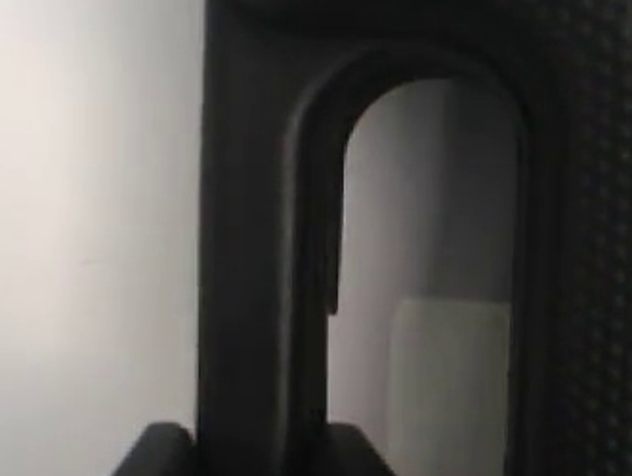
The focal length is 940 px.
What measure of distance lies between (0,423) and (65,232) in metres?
0.037

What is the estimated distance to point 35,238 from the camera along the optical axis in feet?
0.544

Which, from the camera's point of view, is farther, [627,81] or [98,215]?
[98,215]

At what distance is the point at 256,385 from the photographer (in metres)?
0.108

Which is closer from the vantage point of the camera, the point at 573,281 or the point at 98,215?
the point at 573,281

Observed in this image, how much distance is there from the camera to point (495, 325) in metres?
0.149

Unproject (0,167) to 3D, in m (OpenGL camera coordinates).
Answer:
(-0.057, 0.013, -0.167)

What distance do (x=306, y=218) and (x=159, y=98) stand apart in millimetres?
61

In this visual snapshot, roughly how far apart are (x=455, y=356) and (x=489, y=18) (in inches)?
2.69

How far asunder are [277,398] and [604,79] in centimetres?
4.8

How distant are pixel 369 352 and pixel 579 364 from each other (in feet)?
0.210

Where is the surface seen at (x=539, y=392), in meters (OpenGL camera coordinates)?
(0.022, -0.015, -0.095)

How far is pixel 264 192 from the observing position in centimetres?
10.8

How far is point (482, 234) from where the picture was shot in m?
0.149

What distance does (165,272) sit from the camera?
0.525ft

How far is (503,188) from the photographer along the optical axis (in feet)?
0.488

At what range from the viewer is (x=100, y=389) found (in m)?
0.162

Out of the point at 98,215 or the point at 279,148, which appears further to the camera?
the point at 98,215

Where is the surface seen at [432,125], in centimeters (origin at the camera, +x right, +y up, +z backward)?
(1.8, 1.8, -15.0)

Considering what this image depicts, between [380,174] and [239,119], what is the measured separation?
4.7cm

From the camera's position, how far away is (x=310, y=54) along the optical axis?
107 mm
